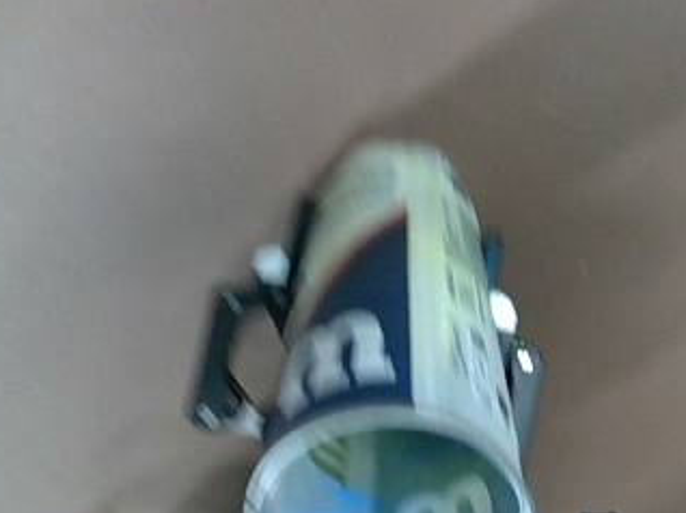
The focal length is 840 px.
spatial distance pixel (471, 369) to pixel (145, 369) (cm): 26
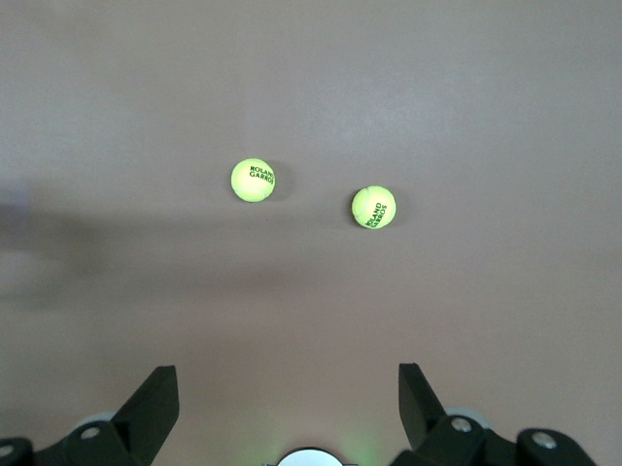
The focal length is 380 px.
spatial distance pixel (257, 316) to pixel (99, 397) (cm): 35
